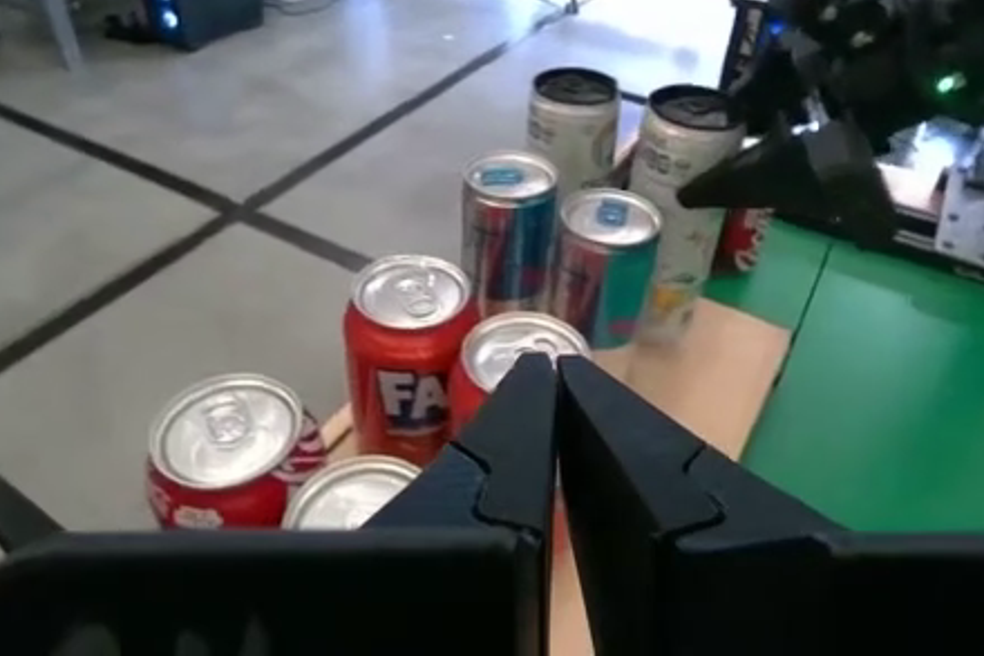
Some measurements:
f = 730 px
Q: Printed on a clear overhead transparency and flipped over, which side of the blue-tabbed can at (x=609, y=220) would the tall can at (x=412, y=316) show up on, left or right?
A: right
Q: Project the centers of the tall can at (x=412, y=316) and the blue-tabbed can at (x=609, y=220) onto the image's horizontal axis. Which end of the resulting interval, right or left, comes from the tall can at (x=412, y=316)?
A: left
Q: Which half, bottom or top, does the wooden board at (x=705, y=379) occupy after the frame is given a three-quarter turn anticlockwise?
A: bottom
